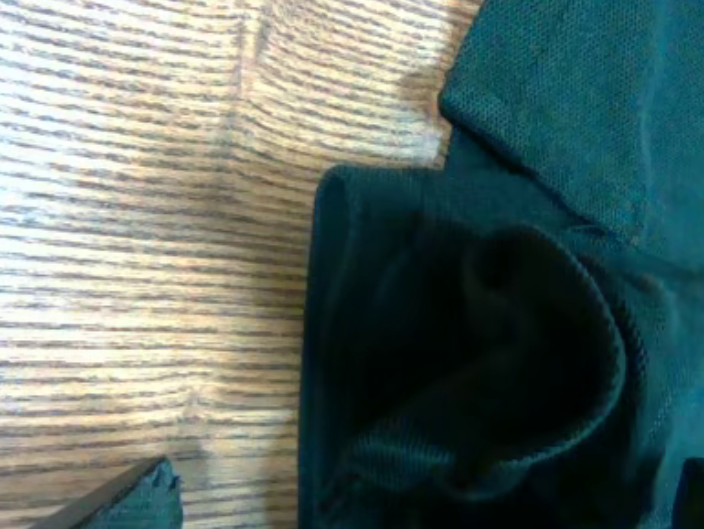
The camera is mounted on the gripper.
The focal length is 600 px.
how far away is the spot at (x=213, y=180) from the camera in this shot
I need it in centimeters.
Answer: ~10.4 centimeters
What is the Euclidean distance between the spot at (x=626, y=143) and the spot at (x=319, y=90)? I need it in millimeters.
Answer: ~73 millimeters
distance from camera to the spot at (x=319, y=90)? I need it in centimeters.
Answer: ~10.8 centimeters
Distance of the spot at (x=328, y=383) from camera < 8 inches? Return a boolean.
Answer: True
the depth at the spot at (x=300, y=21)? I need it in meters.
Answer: ~0.105 meters
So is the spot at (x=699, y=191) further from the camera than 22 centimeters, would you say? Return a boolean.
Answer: False
